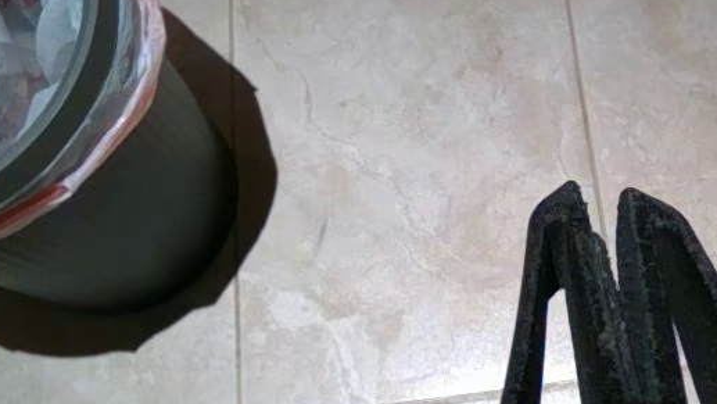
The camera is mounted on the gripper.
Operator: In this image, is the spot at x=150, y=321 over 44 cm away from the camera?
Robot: Yep
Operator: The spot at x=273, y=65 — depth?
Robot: 82.5 cm
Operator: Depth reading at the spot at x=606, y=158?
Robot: 72.8 cm
